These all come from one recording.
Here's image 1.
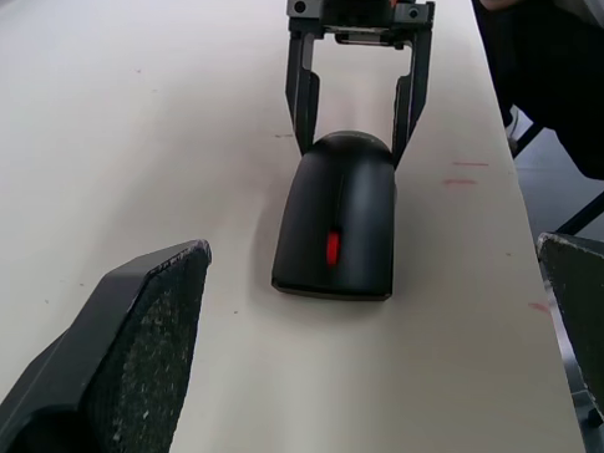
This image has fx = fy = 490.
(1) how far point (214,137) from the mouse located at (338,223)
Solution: 0.14 metres.
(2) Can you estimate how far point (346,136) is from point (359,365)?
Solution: 0.13 metres.
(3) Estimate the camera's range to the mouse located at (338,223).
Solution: 0.24 metres.
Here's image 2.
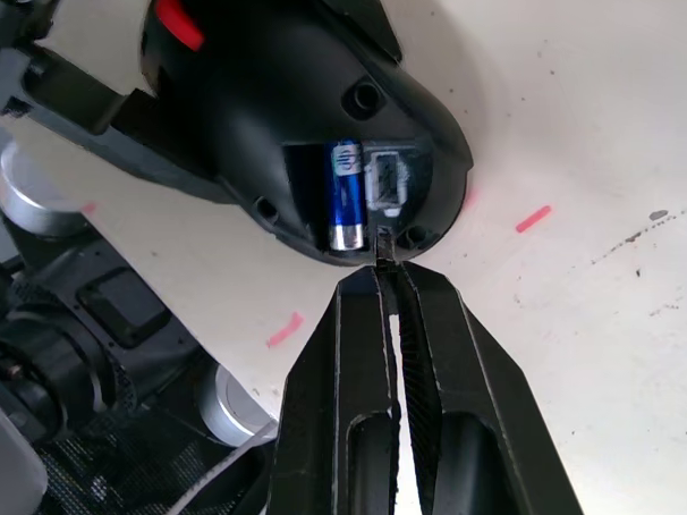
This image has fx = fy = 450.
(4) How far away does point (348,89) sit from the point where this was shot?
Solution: 0.11 metres.
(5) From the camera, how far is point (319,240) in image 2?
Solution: 0.14 metres.
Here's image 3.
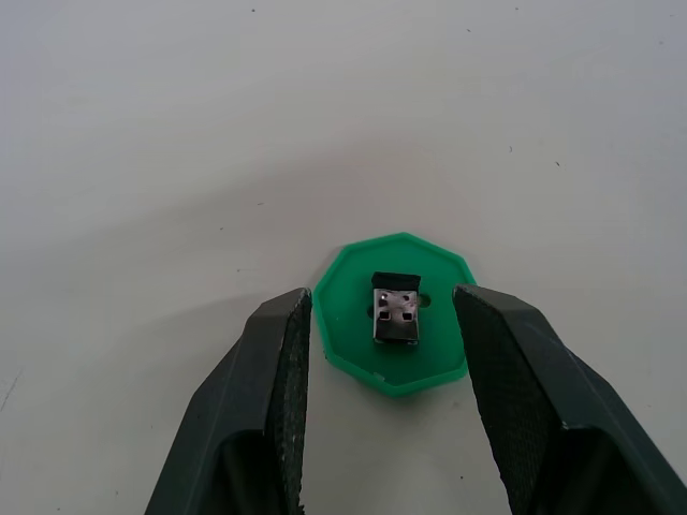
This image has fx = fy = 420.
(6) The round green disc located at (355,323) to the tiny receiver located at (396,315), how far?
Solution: 0.01 metres.
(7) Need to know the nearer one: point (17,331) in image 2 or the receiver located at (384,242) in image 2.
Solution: The receiver located at (384,242) in image 2.
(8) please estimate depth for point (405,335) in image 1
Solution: 0.21 metres.
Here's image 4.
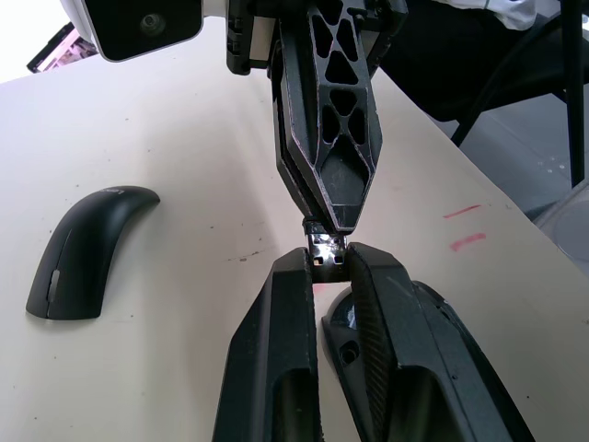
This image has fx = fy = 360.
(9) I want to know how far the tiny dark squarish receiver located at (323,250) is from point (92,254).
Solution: 0.18 metres.
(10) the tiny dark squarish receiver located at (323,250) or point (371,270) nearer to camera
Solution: Point (371,270).
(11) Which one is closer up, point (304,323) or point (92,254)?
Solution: Point (304,323).
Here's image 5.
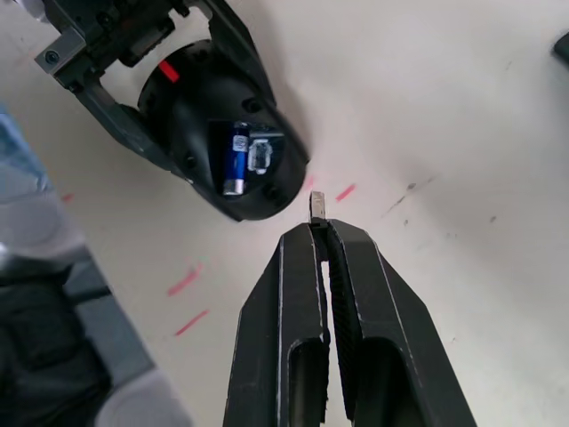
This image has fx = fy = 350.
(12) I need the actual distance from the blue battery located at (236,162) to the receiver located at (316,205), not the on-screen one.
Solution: 0.08 metres.
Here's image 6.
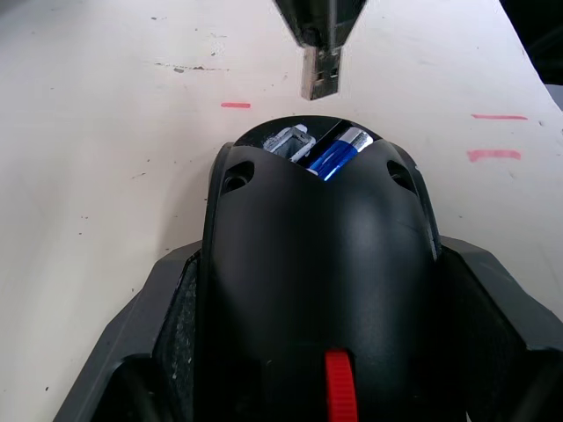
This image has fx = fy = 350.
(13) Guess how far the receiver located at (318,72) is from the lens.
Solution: 0.09 metres.
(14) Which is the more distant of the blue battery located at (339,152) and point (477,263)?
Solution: The blue battery located at (339,152).
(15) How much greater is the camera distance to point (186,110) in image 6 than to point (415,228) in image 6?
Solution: 0.05 metres.
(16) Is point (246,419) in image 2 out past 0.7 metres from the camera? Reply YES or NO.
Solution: NO.
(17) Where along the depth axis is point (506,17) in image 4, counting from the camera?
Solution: 0.73 metres.
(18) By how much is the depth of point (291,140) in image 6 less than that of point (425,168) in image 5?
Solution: 0.07 metres.
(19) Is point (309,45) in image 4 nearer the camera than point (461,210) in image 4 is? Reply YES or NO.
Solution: YES.
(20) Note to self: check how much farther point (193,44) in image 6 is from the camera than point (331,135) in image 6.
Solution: 0.05 metres.
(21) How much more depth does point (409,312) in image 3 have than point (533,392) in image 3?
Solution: 0.05 metres.
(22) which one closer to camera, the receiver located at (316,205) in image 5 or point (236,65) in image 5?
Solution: The receiver located at (316,205) in image 5.
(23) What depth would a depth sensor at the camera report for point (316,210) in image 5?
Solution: 0.11 metres.
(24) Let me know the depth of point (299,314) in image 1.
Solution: 0.23 metres.
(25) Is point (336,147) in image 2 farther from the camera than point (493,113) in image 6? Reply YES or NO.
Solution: NO.
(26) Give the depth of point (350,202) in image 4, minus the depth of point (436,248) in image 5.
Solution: -0.06 metres.
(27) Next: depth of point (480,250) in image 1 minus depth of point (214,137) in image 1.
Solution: -0.09 metres.
